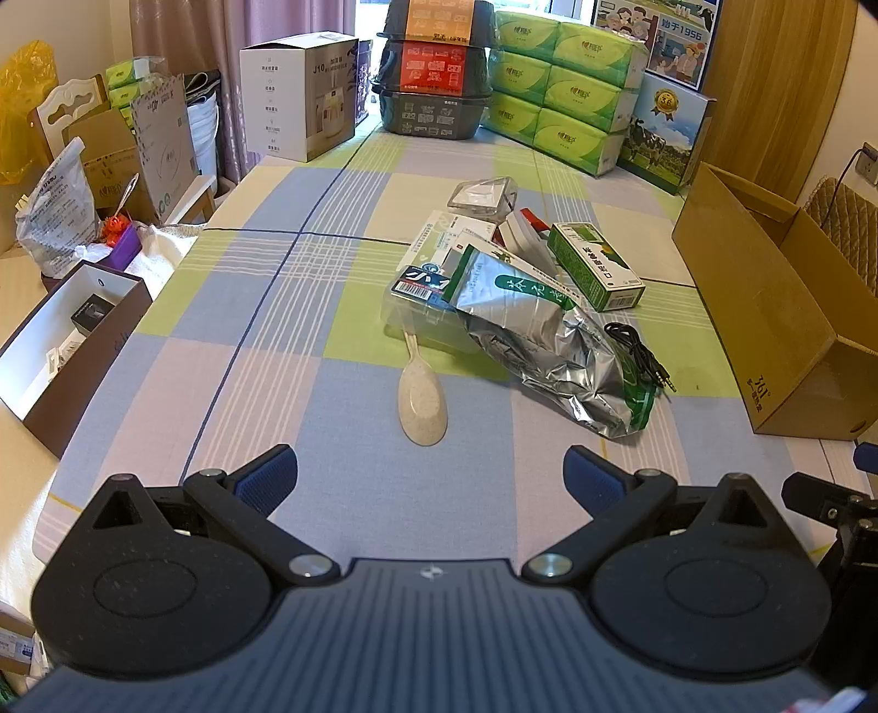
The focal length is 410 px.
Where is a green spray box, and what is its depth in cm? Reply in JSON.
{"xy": [598, 271], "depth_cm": 37.9}
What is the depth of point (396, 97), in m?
0.576
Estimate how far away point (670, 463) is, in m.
0.271
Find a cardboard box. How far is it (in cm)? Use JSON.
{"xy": [297, 83], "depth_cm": 45.1}
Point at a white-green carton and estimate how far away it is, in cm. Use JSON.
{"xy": [590, 100], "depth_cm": 53.0}
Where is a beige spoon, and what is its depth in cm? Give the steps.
Location: (418, 399)
Edges: (398, 391), (441, 385)
Apparent size = sqrt((441 - 398)^2 + (391 - 385)^2) = 43 px
True size: about 3.0 cm
Distance from the camera = focal length * true size / apparent size = 410 * 3.0 / 43 = 28.6 cm
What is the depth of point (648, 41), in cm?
48.7
